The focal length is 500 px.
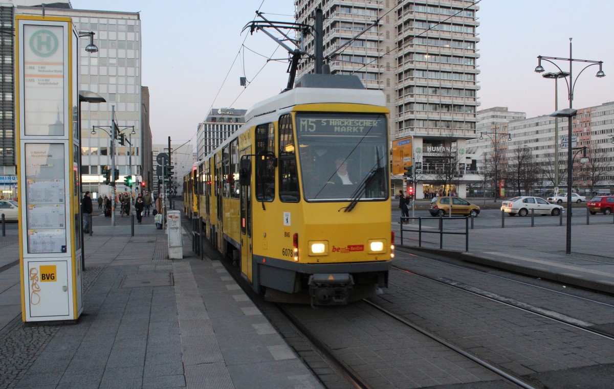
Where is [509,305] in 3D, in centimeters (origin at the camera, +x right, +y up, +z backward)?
(332, -182, -822)

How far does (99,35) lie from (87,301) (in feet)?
255

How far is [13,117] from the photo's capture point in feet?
174

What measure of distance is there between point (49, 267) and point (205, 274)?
4890mm

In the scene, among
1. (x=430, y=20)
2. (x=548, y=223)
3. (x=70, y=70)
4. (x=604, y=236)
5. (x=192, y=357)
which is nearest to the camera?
(x=192, y=357)

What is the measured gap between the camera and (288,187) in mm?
7184

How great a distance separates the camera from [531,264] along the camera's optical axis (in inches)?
460

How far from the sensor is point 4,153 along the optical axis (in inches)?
2325

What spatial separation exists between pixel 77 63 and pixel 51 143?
122 cm

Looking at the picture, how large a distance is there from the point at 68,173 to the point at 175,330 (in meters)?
2.54

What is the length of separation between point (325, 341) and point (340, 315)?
1314 millimetres

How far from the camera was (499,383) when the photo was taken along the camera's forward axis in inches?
192

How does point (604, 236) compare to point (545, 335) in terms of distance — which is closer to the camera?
point (545, 335)

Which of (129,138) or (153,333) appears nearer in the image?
(153,333)

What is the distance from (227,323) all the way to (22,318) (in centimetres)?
288

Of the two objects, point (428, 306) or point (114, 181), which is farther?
point (114, 181)

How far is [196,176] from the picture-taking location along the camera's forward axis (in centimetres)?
2270

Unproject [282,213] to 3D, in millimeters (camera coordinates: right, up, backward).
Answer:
(-354, -276, -7316)

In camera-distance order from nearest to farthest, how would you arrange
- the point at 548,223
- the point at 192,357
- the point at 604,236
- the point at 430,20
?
the point at 192,357 < the point at 604,236 < the point at 548,223 < the point at 430,20

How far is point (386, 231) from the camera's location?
7.26 m

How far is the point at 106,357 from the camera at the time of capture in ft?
18.2

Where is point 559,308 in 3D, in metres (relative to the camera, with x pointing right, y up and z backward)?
(4.04, -1.82, -8.02)

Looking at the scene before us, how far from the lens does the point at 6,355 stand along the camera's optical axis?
566 centimetres
